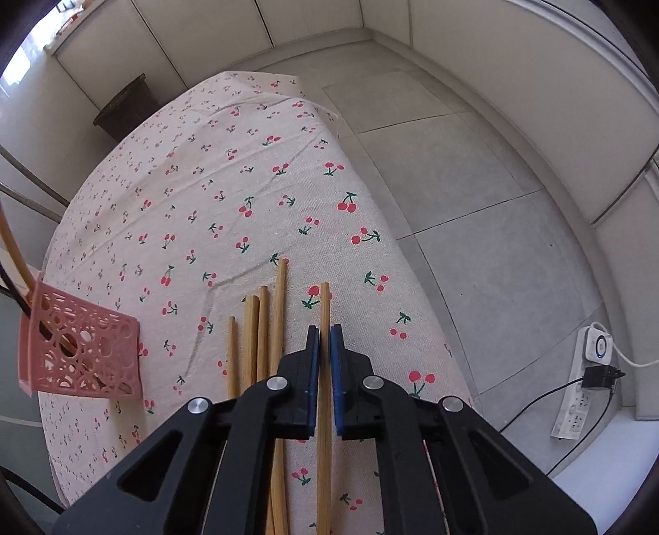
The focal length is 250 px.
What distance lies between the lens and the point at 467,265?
38.6 centimetres

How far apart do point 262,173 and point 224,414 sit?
0.176m

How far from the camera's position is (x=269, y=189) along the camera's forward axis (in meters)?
0.182

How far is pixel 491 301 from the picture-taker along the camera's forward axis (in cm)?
35.7

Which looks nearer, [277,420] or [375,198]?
[277,420]

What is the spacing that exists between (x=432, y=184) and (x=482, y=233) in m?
0.140

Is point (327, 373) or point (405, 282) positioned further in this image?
point (405, 282)

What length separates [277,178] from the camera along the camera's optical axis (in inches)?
7.25

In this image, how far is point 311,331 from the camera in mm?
119

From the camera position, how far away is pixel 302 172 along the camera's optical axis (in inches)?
7.12

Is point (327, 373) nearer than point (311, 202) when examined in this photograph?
Yes

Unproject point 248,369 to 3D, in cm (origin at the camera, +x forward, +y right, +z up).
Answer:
(13.4, -4.5, -5.6)

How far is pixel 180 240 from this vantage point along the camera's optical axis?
0.185 m

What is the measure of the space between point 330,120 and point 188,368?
293mm

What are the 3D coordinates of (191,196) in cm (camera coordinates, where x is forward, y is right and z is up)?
(20.1, -12.1, 6.9)

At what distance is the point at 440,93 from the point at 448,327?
2.166ft

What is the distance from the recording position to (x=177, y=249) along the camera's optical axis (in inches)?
7.18

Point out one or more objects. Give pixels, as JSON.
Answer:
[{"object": "power strip", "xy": [576, 405]}]
